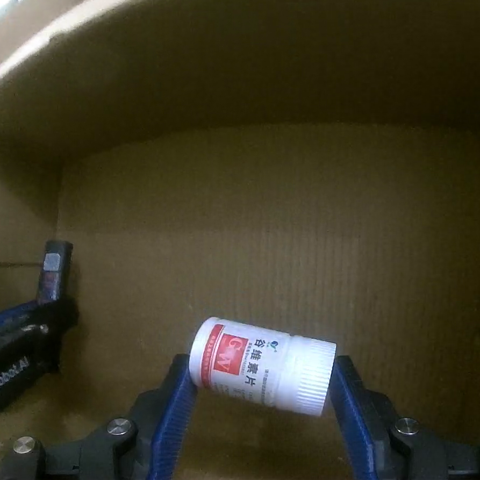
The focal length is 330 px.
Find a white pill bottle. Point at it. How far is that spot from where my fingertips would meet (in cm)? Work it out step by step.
Where the fingertips would meet: pixel (267, 371), depth ≈ 12.9 cm
White pill bottle: pixel (262, 365), depth ≈ 10.6 cm
Ahead = object depth − fingertip depth = 10.6 − 12.9 = -2.3 cm
Right of the fingertips ≈ -0.2 cm
Down from the fingertips ≈ -0.9 cm
Straight-line distance = √(ahead² + right² + down²) = √((-2.3)² + (-0.2)² + (-0.9)²) = 2.5 cm
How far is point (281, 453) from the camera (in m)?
0.16
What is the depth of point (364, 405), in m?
0.09
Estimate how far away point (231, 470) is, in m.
0.16
